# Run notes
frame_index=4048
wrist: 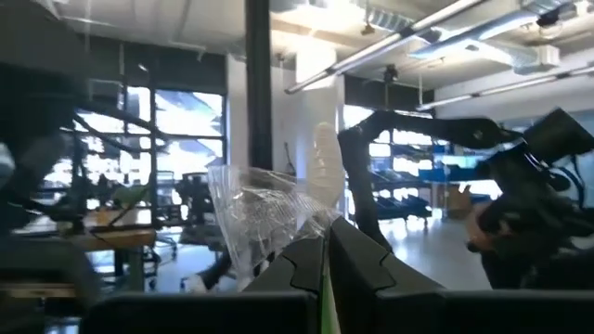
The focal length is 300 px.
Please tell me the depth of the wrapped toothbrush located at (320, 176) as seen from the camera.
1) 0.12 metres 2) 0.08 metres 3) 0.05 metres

1

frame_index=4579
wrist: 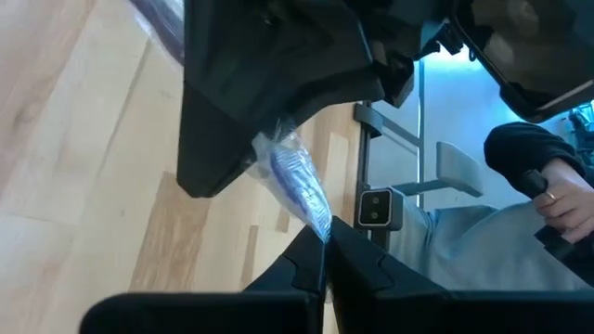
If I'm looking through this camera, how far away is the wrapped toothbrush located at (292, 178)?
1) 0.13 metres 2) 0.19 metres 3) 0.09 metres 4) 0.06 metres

3

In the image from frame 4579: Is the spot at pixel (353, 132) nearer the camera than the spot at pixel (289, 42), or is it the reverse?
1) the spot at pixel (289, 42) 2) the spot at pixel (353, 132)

1

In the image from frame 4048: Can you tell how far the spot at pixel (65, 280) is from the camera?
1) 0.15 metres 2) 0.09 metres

1

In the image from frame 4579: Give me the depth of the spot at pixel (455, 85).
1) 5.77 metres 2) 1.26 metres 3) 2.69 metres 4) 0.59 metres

3

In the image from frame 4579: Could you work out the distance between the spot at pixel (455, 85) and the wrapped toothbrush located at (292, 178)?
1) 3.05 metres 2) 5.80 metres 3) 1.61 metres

1

